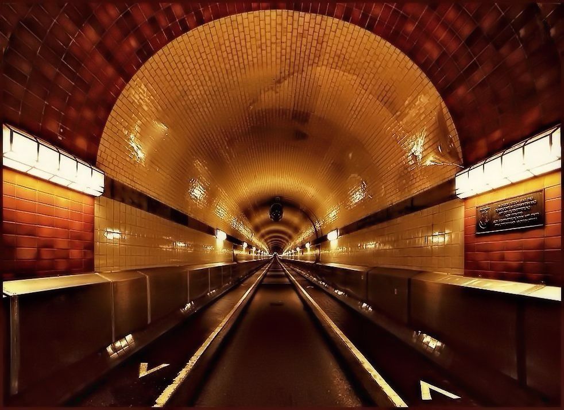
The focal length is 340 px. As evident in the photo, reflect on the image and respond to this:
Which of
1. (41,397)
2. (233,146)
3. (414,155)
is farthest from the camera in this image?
(233,146)

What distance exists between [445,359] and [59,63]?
616 cm

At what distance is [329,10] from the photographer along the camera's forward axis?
558 centimetres

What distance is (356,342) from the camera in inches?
229

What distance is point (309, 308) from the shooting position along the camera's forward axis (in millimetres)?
9641

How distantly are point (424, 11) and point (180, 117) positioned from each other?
514 cm

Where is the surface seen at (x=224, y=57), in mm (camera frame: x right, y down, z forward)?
(-1101, -2850, 6602)

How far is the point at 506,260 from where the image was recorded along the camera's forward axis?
427cm

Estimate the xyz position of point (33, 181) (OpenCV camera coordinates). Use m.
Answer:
(-2.97, -0.28, 4.10)

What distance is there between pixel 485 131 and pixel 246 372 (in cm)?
461

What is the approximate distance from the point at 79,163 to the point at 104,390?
9.58 ft

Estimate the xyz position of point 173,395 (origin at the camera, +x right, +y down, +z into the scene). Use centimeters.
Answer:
(-115, 204, 365)

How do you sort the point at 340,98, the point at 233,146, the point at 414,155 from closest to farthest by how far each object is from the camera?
1. the point at 414,155
2. the point at 340,98
3. the point at 233,146

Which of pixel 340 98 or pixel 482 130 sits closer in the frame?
pixel 482 130

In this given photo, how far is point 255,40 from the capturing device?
637 centimetres

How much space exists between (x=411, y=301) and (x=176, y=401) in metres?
4.04

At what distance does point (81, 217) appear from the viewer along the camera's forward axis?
502 cm

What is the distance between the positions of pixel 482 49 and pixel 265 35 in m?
3.64

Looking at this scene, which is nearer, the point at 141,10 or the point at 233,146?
the point at 141,10

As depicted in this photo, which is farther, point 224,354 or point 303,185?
point 303,185

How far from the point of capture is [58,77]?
432cm

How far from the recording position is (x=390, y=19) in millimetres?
5230

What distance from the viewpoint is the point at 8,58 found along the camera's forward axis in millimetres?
3678
